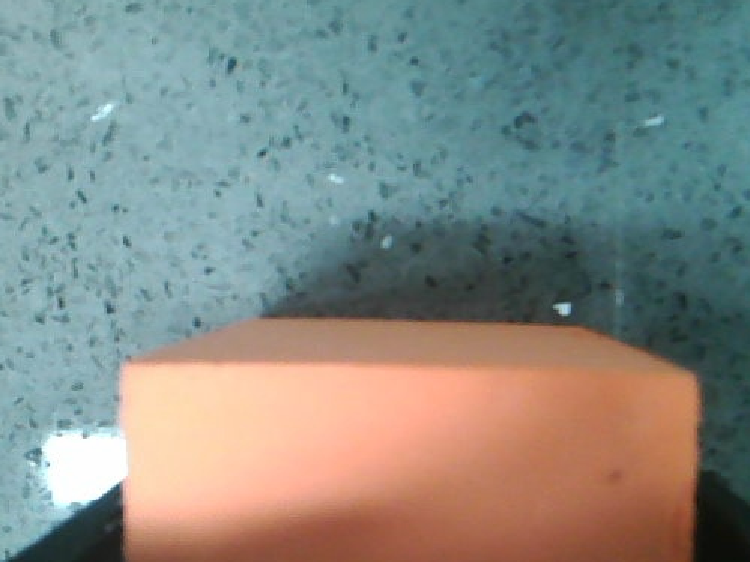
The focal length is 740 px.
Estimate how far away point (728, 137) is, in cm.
13.4
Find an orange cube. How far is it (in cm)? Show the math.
Location: (409, 468)
Opposite edges: (125, 505), (695, 505)
Size in pixels = 695 − 125 = 570 px
True size ≈ 6.0 cm
Distance = focal length × true size ÷ size in pixels = 740 × 6.0 ÷ 570 = 7.8 cm
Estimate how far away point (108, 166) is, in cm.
13.6
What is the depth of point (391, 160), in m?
0.135
